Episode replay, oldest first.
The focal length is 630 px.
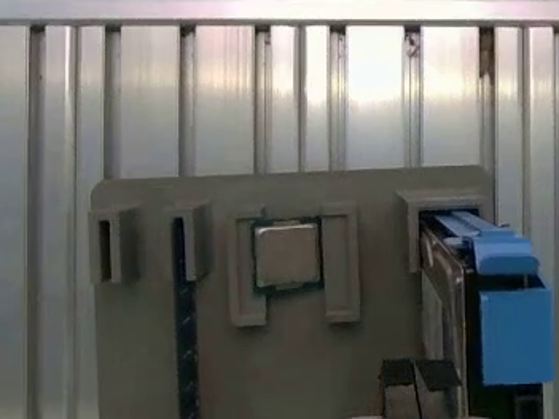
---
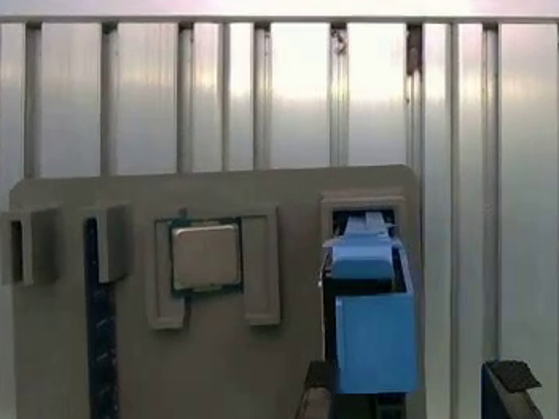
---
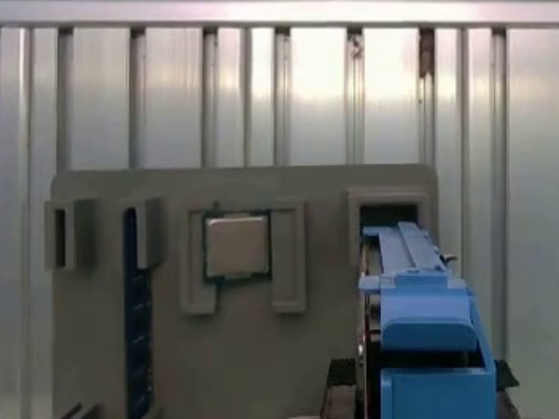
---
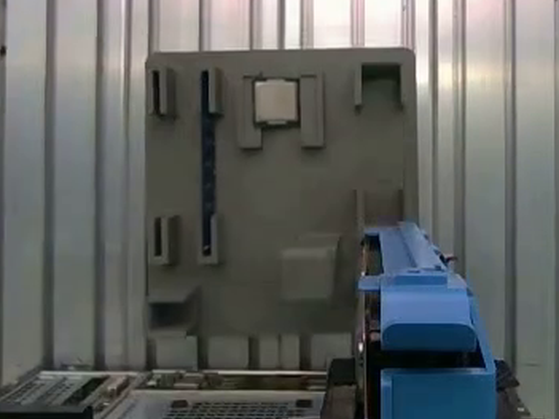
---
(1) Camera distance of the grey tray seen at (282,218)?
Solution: 0.484 meters.
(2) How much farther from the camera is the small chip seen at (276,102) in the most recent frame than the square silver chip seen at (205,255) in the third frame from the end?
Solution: 0.168 meters.
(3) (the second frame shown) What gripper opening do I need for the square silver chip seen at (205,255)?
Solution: 0.034 meters.
